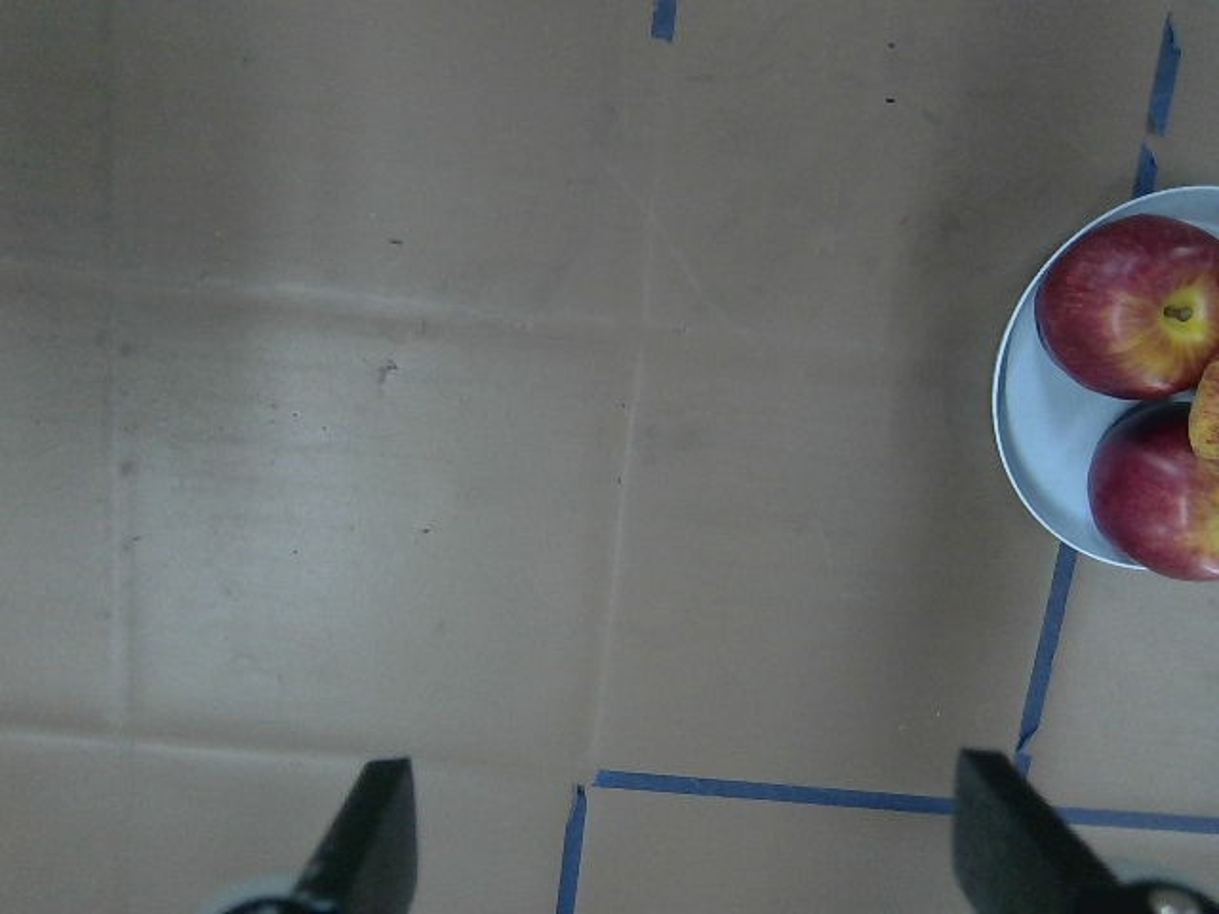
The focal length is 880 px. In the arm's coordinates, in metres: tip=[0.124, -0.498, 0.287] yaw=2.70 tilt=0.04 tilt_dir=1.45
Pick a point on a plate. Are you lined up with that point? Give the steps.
Plate: at (1052, 419)
Going straight down, the gripper lands at: (632, 498)
Error right in the image: about 0.207 m
Error up in the image: about 0.036 m
Image right, in the arm's axes = (cos(yaw), sin(yaw)) = (cos(2.70), sin(2.70)) = (-0.904, 0.427)
Image up, in the arm's axes = (-sin(yaw), cos(yaw)) = (-0.427, -0.904)
Move = error right * image right + error up * image up = 0.207 * (-0.904, 0.427) + 0.036 * (-0.427, -0.904) = (-0.202, 0.056) m
Goal = tip + move = (0.124, -0.498) + (-0.202, 0.056) = (-0.078, -0.442) m
Length of the move = sqrt((-0.202)^2 + 0.056^2) = 0.210 m
Lined up (within 0.02 m)? 0.210 >= 0.02, so no
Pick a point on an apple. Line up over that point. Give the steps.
Apple: at (1128, 299)
Going straight down, the gripper lands at: (632, 498)
Error right in the image: about 0.201 m
Error up in the image: about 0.093 m
Image right, in the arm's axes = (cos(yaw), sin(yaw)) = (cos(2.70), sin(2.70)) = (-0.904, 0.427)
Image up, in the arm's axes = (-sin(yaw), cos(yaw)) = (-0.427, -0.904)
Move = error right * image right + error up * image up = 0.201 * (-0.904, 0.427) + 0.093 * (-0.427, -0.904) = (-0.221, 0.002) m
Goal = tip + move = (0.124, -0.498) + (-0.221, 0.002) = (-0.097, -0.496) m
Length of the move = sqrt((-0.221)^2 + 0.002^2) = 0.221 m
Already lined up (within 0.02 m)? 0.221 >= 0.02, so no
